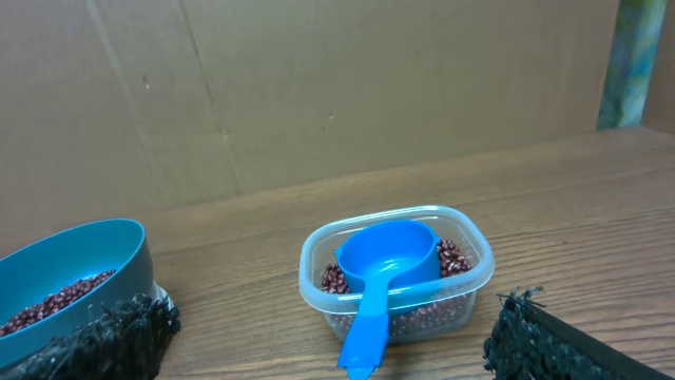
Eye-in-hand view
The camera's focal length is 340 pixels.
The distance separating the bowl at (101, 246) from the fingertips is 39.6 centimetres.
In the gripper's forward direction, the gap from the tips to the blue scoop at (387, 258) measures 20.5 centimetres.
Relative to the jaws, the side-to-side position of the blue scoop at (387, 258) is 5.0 centimetres right.
